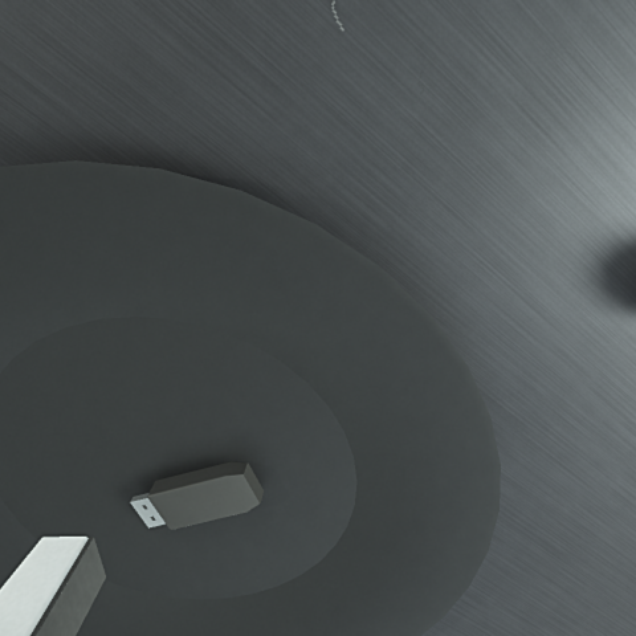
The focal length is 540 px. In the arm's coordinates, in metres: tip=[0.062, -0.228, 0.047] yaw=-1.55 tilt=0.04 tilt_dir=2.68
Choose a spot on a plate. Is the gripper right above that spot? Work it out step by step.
Plate: at (196, 371)
Going straight down, the gripper lands at: (380, 328)
Offset right in the image ≈ -0.061 m
Offset up in the image ≈ -0.022 m
Image right, in the arm's axes = (cos(yaw), sin(yaw)) = (cos(-1.55), sin(-1.55)) = (0.021, -1.000)
Image up, in the arm's axes = (-sin(yaw), cos(yaw)) = (1.000, 0.021)
Move = offset right × image right + offset up × image up = -0.061 × (0.021, -1.000) + (-0.022) × (1.000, 0.021) = (-0.023, 0.061) m
Target = tip + move = (0.062, -0.228) + (-0.023, 0.061) = (0.039, -0.167) m
Distance to move = √((-0.023)² + 0.061²) = 0.065 m
Lined up (within 0.02 m)? 0.065 ≥ 0.02, so no
